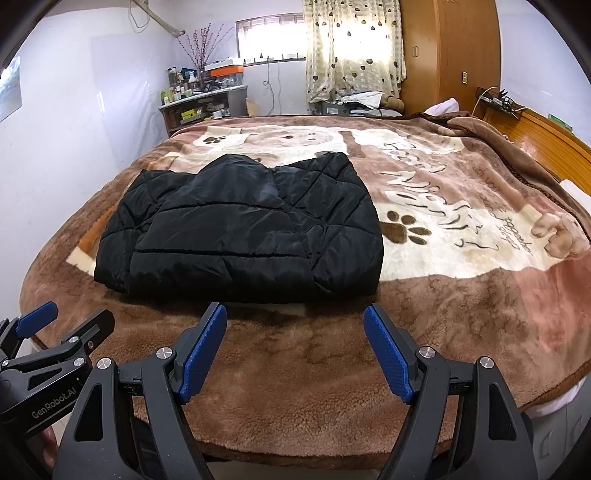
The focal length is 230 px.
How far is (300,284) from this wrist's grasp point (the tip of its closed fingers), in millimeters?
154

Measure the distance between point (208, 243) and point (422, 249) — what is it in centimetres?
38.6

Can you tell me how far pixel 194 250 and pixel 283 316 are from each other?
153 millimetres

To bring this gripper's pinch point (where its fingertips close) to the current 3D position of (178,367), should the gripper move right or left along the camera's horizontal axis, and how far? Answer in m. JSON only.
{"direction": "left", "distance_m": 0.042}

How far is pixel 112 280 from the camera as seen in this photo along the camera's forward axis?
30.1 centimetres

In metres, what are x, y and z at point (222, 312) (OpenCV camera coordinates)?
(-0.036, 0.033, 0.108)

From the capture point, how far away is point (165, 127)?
1.683 metres

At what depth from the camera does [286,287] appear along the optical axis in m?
0.284

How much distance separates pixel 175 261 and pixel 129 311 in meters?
0.130

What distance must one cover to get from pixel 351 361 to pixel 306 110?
2.196 m

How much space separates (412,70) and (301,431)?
213.1 centimetres

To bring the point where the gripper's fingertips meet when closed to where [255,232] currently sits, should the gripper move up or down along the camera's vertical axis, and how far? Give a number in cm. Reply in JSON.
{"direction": "up", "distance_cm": 5.7}

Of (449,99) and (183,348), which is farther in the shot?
(449,99)

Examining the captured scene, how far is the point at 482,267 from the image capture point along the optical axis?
34.1 centimetres

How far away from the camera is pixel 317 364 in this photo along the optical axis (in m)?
0.254

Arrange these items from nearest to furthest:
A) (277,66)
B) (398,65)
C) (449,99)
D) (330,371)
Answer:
(330,371)
(449,99)
(398,65)
(277,66)

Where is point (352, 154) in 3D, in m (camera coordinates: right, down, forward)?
(0.207, -0.330, 0.737)

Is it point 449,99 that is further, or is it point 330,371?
point 449,99

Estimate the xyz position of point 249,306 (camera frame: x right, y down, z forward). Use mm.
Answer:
(-66, 86, 328)

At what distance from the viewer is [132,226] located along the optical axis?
0.354 metres

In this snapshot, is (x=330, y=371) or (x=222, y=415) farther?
(x=330, y=371)

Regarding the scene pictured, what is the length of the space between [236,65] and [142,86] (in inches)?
34.31

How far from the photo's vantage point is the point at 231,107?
158.7cm

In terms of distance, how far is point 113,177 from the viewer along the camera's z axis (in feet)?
3.942

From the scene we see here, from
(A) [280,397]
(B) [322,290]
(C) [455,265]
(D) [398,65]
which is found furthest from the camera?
(D) [398,65]

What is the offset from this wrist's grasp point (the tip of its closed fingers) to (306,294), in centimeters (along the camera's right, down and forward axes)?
(1.5, 2.4, 16.2)

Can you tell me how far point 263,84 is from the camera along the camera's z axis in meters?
1.753
